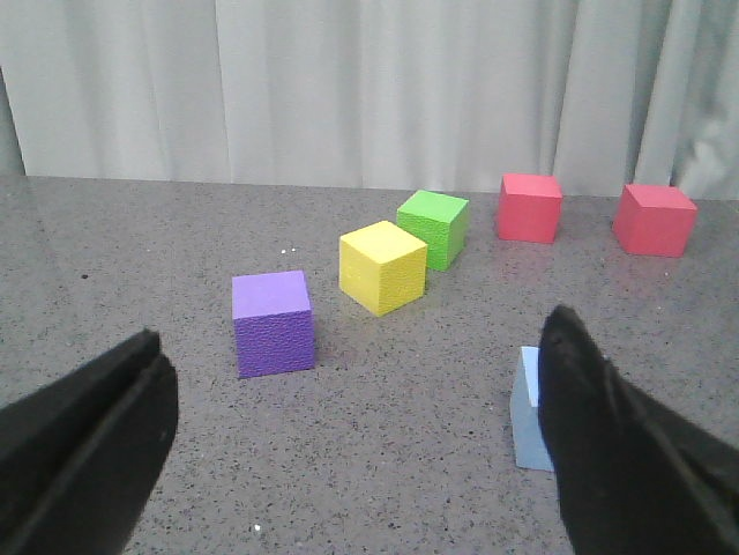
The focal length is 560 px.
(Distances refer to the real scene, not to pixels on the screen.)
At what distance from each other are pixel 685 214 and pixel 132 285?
583 mm

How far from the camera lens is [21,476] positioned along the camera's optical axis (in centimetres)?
6.4

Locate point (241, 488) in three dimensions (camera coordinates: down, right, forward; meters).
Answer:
(0.154, -0.084, 0.373)

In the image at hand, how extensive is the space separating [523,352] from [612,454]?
0.33m

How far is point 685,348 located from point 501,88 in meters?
0.38

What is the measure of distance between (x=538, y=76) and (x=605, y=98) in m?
0.09

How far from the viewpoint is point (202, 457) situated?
39.4 cm

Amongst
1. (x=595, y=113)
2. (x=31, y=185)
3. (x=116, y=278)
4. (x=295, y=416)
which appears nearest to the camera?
(x=295, y=416)

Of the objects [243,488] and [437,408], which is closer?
[243,488]

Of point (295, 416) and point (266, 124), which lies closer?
point (295, 416)

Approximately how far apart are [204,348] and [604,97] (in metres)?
0.55

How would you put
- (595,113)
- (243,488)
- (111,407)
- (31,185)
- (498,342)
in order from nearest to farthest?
(111,407) < (243,488) < (498,342) < (595,113) < (31,185)

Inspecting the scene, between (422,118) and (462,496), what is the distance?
49.9cm

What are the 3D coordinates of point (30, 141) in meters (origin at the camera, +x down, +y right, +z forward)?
(-0.151, -0.466, 0.782)

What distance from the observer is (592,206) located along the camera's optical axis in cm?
74.9

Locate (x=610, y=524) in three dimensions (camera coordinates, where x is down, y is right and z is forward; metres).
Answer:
(0.039, 0.034, 0.082)

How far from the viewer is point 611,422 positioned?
8.2cm

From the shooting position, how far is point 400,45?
2.296 feet

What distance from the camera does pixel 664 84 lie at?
0.70m

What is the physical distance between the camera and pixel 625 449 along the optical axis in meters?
0.08

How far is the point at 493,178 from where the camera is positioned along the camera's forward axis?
77.9 cm

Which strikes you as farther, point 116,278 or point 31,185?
point 31,185

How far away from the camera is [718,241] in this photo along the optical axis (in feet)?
2.21
